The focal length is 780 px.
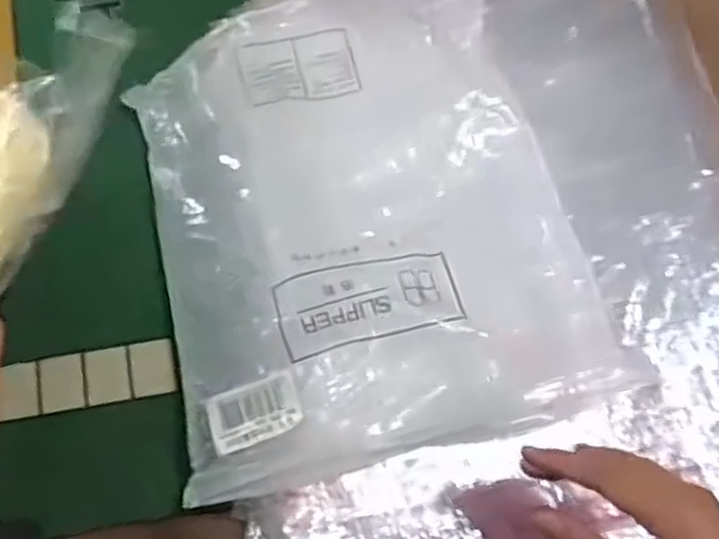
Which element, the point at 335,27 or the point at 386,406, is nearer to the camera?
the point at 386,406

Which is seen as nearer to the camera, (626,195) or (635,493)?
(635,493)

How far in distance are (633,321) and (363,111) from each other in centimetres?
22.5

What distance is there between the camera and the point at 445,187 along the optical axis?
0.520 metres

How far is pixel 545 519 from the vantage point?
380mm

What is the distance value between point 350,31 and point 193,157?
13.9 cm

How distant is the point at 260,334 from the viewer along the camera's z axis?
47.7 centimetres

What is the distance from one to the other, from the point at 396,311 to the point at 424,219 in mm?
70

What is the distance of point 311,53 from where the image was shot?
0.555 metres

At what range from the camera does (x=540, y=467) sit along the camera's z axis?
0.406 meters

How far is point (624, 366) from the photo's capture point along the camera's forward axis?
0.470 metres

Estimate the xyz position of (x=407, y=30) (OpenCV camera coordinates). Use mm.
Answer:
(31, -162, 563)

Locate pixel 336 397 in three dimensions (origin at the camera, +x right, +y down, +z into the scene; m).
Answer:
(-0.014, 0.077, 0.456)

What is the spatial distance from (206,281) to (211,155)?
8.8cm

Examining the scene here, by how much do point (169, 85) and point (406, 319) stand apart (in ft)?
0.831

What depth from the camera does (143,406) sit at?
500 mm

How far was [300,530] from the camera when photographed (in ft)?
1.471

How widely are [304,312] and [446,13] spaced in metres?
0.236

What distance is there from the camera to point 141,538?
1.504ft

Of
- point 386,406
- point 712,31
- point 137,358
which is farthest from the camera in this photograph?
point 712,31

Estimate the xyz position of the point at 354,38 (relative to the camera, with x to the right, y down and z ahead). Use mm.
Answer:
(-6, -156, 559)

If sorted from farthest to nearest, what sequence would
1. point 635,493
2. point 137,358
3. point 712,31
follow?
point 712,31, point 137,358, point 635,493

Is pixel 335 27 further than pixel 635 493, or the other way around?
pixel 335 27
